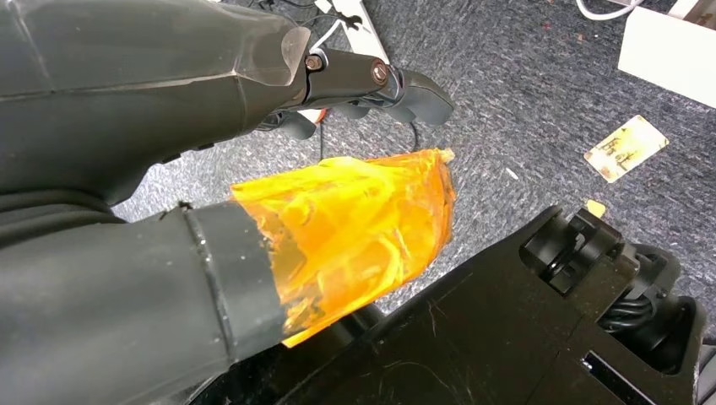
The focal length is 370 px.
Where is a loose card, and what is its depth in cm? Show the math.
Pixel: (626, 148)
Edge pixels: (613, 131), (638, 164)
Apparent size = √((638 − 613)² + (164 − 131)²) = 41 px
Physical size ≈ 5.2 cm
Distance = focal length × physical size / apparent size = 370 × 5.2 / 41 = 46.9 cm
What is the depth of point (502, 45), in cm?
56.3
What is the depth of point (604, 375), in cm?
12.2
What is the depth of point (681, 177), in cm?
43.9
